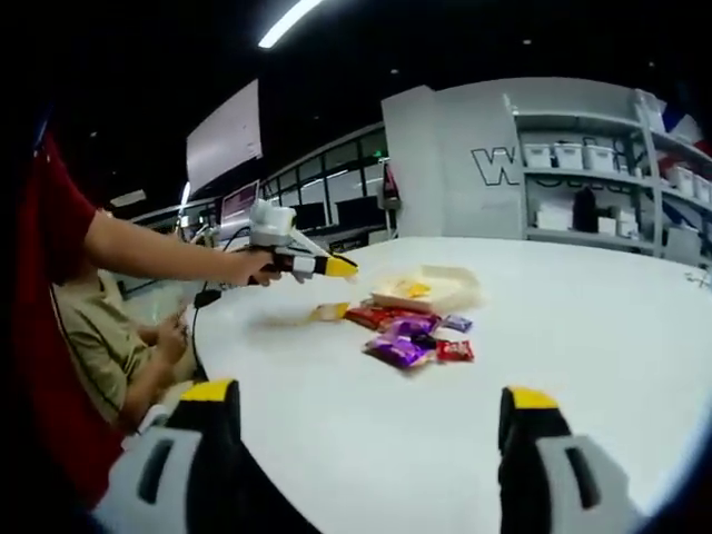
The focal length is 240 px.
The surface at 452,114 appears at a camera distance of 214.0 centimeters.
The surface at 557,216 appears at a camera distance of 159.5 centimeters.
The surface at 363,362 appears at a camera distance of 26.6 centimeters.
